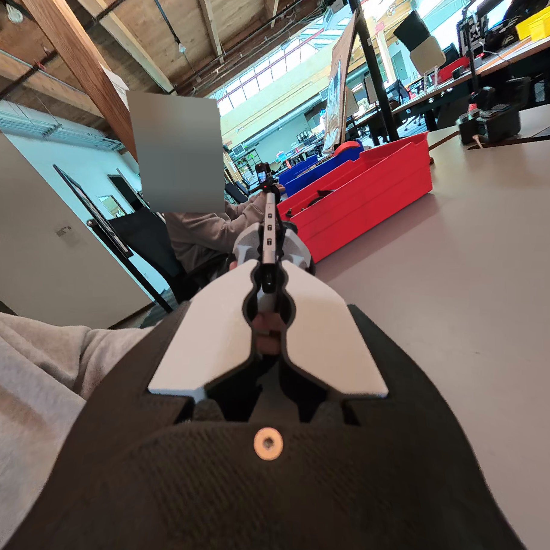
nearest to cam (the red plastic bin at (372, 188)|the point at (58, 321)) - The red plastic bin at (372, 188)
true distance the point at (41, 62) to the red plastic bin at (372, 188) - 407 cm
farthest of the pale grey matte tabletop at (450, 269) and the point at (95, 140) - The point at (95, 140)
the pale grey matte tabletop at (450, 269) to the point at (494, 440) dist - 18 cm
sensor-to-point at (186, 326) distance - 8 cm
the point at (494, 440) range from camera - 14 cm
